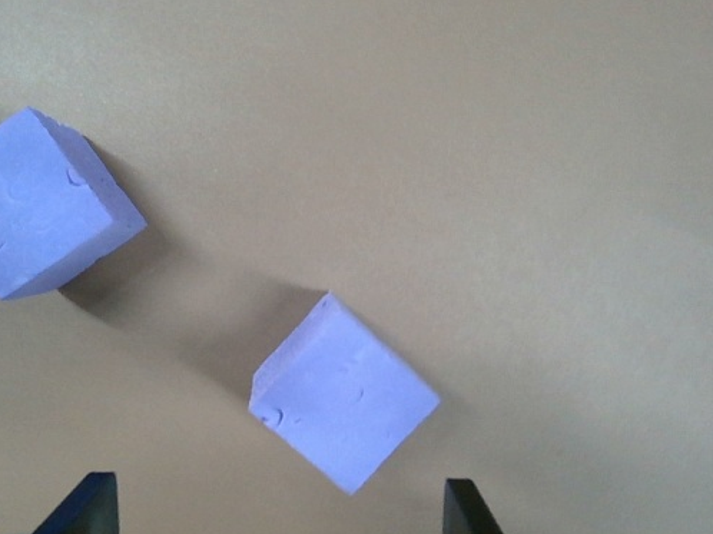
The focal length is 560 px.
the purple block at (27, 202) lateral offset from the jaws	4 inches to the left
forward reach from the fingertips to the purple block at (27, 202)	3 inches
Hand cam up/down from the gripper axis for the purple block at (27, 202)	up
